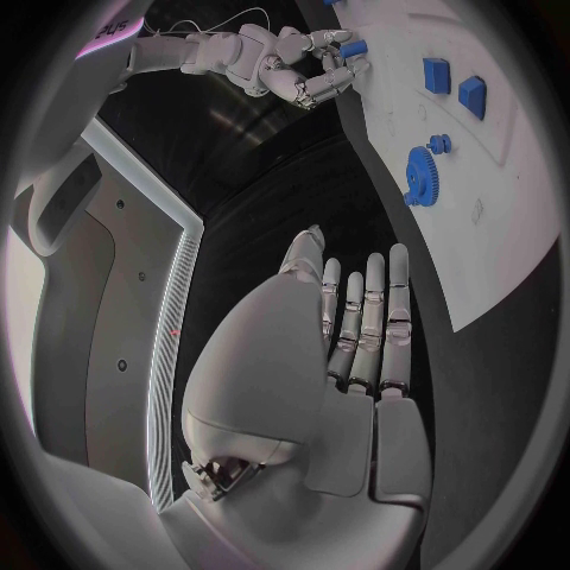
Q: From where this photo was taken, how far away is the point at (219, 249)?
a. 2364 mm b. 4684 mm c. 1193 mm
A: c.
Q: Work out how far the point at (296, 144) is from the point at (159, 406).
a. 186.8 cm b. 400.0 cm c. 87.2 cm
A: a.
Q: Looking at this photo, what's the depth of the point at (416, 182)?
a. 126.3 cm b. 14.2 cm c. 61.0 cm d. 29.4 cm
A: b.
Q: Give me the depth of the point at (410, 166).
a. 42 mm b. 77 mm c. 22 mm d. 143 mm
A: d.
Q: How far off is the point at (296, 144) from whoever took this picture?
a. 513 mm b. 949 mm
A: b.
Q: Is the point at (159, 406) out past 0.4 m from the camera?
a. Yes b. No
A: a.
